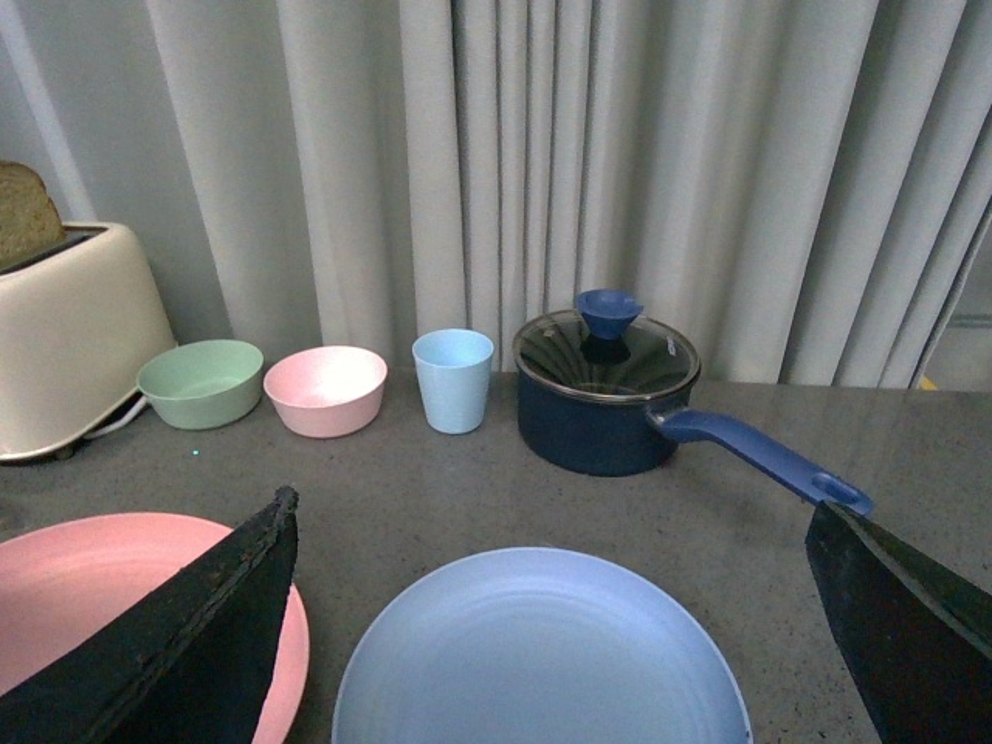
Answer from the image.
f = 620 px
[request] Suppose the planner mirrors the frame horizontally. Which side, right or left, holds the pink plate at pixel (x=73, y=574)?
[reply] right
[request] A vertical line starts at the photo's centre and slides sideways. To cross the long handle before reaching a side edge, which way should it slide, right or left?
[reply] right
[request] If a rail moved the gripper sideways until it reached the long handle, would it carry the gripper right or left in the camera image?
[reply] right
